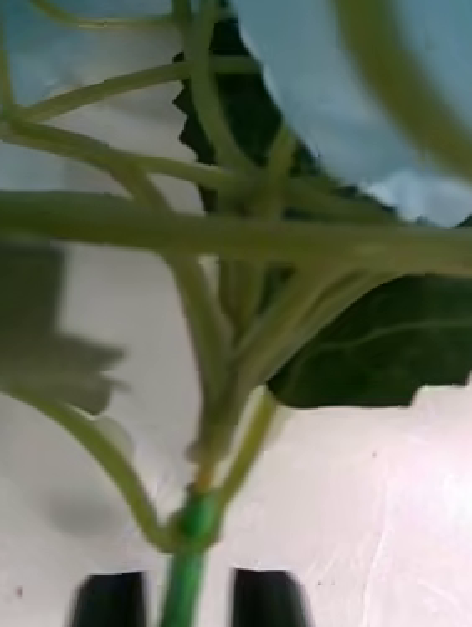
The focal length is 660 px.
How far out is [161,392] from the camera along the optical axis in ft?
0.355

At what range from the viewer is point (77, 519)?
0.364 ft

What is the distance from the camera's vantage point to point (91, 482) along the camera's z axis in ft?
0.359

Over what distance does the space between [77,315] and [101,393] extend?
0.014m

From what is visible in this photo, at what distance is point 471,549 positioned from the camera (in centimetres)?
13.1

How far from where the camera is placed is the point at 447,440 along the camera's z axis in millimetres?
122

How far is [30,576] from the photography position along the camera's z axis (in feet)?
0.369

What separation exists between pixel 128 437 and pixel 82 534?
19 millimetres

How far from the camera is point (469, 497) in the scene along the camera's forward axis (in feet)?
0.418

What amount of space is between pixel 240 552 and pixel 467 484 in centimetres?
4.3

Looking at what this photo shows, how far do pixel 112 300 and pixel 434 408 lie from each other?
0.060m

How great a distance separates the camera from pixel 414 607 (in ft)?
0.436

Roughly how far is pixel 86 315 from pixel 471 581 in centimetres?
9.1

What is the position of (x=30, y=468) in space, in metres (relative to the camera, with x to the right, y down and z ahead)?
(-0.033, 0.025, 0.106)

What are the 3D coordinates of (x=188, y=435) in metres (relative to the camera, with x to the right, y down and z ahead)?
(-0.008, 0.020, 0.112)

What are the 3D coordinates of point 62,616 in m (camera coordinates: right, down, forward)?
(-0.031, 0.053, 0.117)

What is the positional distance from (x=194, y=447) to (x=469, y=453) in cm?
5.0

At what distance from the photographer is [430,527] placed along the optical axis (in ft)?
0.419
